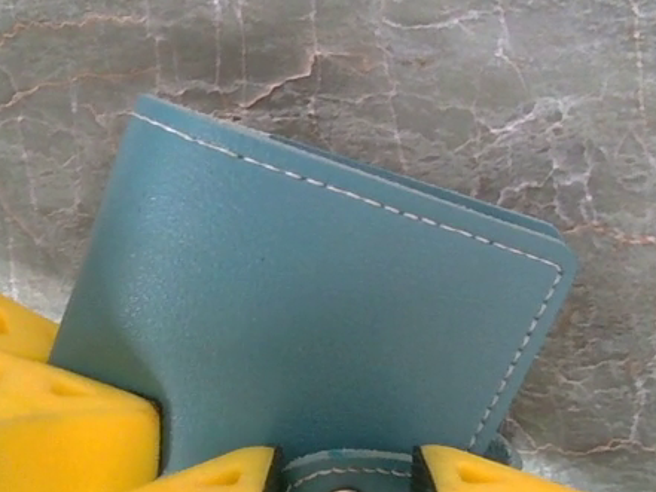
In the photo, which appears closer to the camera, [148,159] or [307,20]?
[148,159]

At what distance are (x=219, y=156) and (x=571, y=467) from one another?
88 millimetres

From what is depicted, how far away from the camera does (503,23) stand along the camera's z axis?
4.21 inches

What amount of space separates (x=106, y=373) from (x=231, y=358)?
0.019 metres

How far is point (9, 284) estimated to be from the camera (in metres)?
0.151

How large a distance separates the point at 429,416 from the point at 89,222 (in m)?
0.094

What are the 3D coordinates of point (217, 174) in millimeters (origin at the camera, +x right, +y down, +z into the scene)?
(-15, -10, 79)

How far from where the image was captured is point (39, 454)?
0.072m

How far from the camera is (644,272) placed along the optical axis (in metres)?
0.103

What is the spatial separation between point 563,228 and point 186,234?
6.8cm

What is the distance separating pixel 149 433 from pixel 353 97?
2.86 inches

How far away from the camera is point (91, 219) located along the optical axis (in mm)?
141

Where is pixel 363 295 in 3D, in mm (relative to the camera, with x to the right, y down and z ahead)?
(5, 7, 84)

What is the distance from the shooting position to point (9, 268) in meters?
0.150

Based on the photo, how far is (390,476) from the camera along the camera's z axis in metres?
0.090

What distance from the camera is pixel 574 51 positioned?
10.4 cm

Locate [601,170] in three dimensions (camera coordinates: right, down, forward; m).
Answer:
(0.050, -0.014, 0.104)

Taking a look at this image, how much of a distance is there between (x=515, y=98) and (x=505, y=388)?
0.175 feet

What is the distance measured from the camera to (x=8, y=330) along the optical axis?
93 mm

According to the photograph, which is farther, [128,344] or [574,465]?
[574,465]
